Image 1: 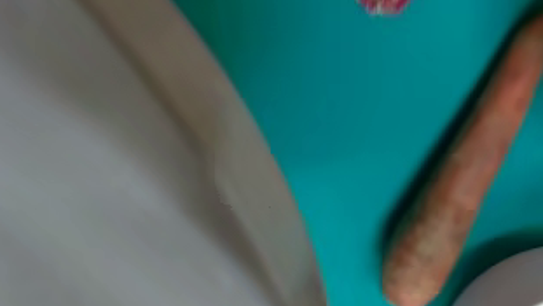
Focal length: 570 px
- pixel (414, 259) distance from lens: 22 cm
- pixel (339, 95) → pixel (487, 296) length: 11 cm
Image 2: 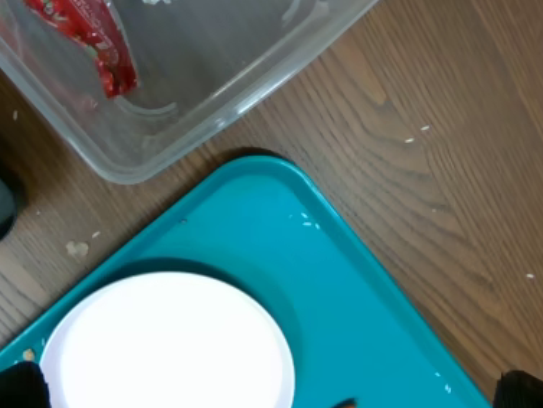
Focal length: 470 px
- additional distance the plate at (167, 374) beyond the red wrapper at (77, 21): 8 cm
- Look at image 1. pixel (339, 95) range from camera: 22 cm
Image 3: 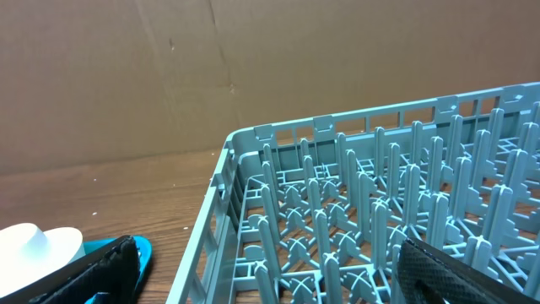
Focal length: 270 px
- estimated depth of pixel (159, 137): 66 cm
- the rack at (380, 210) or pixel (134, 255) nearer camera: pixel (134, 255)
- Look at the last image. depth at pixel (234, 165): 40 cm
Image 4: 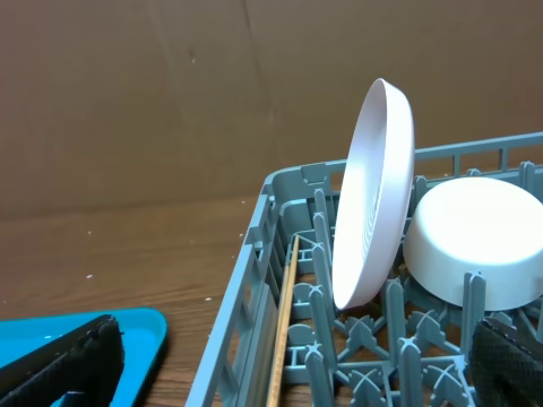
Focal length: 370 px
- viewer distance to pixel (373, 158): 35 cm
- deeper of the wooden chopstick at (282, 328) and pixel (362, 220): pixel (362, 220)
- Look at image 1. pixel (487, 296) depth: 24 cm
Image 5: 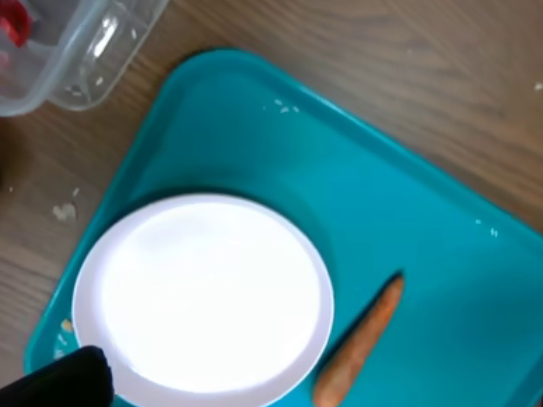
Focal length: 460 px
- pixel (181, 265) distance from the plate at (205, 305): 4 cm
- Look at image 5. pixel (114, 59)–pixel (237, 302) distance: 19 cm
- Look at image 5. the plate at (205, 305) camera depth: 35 cm
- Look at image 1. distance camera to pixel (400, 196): 24 cm
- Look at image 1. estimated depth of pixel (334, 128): 22 cm
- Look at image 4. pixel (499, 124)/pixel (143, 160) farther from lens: pixel (143, 160)
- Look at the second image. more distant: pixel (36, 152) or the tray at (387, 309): the tray at (387, 309)
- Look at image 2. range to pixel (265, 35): 32 cm
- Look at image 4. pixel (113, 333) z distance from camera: 9 cm
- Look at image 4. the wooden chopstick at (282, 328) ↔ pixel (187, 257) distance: 24 cm
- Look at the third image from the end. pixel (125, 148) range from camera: 68 cm
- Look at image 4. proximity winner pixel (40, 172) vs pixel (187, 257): pixel (187, 257)
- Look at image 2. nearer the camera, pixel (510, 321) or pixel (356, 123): pixel (356, 123)
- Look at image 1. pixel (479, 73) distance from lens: 22 cm
